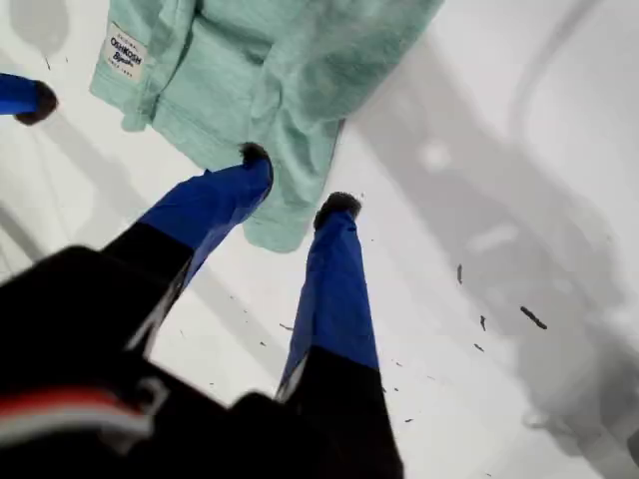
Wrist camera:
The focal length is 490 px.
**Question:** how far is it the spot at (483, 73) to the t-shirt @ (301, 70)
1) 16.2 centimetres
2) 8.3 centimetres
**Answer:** 2) 8.3 centimetres

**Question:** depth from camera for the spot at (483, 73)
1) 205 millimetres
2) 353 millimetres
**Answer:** 1) 205 millimetres

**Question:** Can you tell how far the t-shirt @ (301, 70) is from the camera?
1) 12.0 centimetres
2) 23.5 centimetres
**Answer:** 2) 23.5 centimetres

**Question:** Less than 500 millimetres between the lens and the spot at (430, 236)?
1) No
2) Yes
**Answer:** 2) Yes

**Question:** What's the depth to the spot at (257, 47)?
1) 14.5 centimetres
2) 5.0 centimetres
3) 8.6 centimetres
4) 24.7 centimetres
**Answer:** 4) 24.7 centimetres

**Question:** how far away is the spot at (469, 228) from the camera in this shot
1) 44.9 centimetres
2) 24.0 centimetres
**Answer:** 2) 24.0 centimetres

